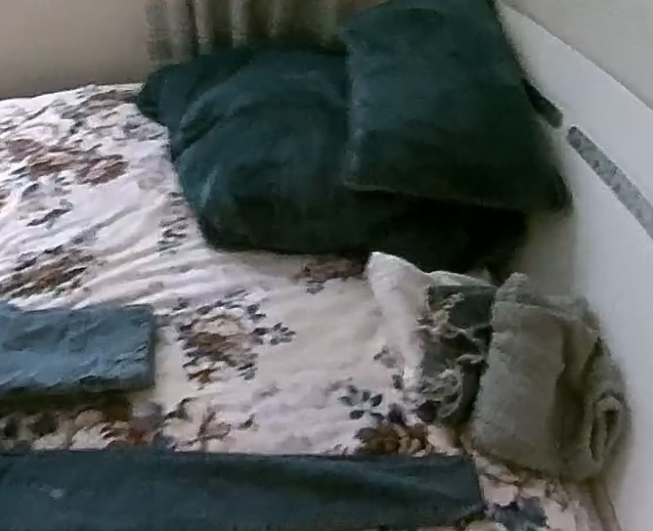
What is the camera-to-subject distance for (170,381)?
910mm

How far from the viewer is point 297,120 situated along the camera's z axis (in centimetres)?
124.4

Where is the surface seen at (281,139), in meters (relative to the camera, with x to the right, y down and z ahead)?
(-0.083, -0.261, 1.214)

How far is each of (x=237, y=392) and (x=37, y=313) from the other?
0.38 metres

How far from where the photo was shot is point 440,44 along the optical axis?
1.32 meters

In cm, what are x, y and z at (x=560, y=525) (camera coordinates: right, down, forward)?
(38.2, 36.5, 81.3)

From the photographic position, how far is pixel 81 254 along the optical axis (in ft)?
3.74

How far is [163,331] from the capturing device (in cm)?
99.5

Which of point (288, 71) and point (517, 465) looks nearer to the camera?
point (517, 465)

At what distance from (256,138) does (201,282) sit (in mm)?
337

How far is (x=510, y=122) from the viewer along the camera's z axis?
1185 mm

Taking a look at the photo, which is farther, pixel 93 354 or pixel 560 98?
pixel 560 98

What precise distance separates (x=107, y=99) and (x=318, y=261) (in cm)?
100.3

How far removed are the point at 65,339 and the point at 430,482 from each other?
24.40 inches

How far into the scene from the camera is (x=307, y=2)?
77.99 inches

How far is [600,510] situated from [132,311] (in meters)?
0.86

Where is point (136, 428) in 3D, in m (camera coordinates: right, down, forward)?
(-0.282, 0.240, 0.828)

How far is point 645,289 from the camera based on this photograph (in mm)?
923

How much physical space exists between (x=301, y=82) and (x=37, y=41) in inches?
44.94

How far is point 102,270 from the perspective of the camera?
3.633 ft

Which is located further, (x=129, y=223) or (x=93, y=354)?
(x=129, y=223)
